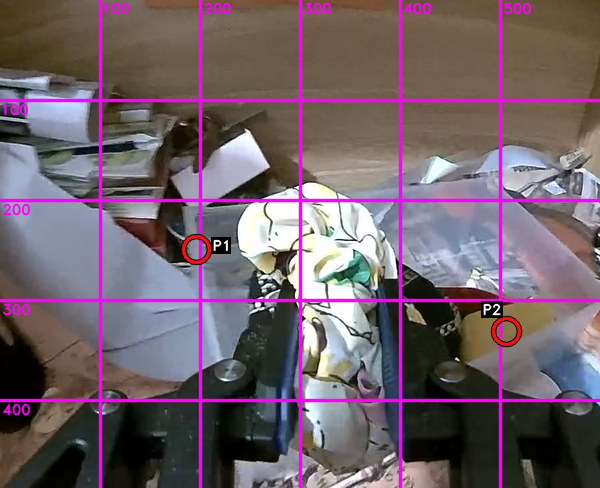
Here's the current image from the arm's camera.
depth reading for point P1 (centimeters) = 23.7
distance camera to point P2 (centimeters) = 23.0
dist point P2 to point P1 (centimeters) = 19.4
